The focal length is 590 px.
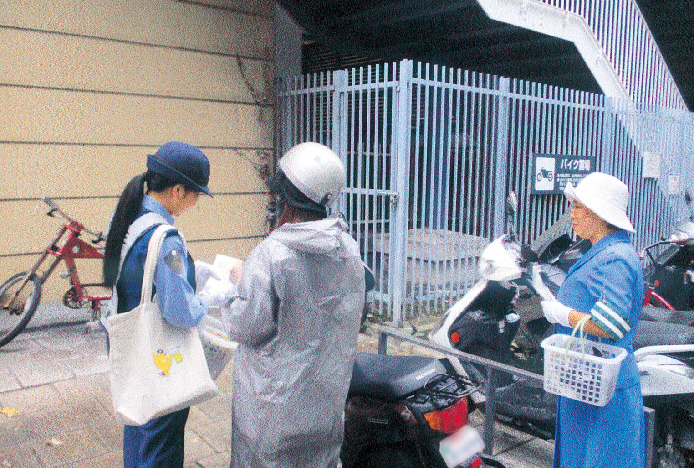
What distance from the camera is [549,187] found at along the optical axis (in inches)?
290

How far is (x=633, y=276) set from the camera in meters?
2.48

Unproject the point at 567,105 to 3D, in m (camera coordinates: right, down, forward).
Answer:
(2.78, -1.62, 7.49)

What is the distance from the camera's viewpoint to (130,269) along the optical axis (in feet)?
7.73

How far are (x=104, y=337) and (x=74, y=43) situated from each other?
2982mm

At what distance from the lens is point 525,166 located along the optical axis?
7.10 metres

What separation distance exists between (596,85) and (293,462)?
32.9 ft

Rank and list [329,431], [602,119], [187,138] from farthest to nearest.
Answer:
[602,119], [187,138], [329,431]

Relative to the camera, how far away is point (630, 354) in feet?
8.38

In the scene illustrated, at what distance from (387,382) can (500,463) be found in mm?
728

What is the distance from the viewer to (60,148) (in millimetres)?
6020

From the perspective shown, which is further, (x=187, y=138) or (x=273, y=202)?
(x=187, y=138)

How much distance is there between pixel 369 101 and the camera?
237 inches

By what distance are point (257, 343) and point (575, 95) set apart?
22.7 ft

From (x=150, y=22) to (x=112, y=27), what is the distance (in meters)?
0.43

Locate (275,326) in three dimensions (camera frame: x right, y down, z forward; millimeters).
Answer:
(-253, 327, 2092)

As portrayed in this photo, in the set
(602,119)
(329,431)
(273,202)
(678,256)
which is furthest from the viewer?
(602,119)

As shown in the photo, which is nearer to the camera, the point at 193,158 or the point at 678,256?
the point at 193,158

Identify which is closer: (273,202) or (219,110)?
(273,202)

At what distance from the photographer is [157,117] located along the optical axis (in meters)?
6.61

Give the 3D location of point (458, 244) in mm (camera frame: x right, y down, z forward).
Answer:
(1217, 117, 6484)

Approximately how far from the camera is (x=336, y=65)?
8820 millimetres

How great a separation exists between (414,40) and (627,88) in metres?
3.28
